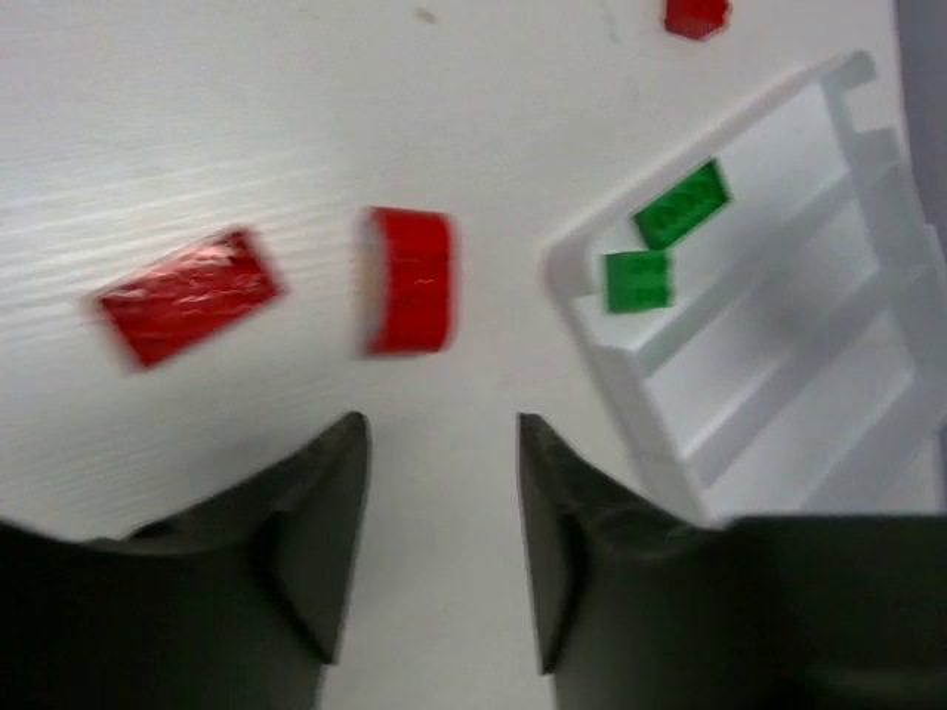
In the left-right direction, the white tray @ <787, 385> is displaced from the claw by 22.7 cm right.
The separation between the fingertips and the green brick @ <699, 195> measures 25.8 cm.
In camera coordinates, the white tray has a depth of 39.5 cm.
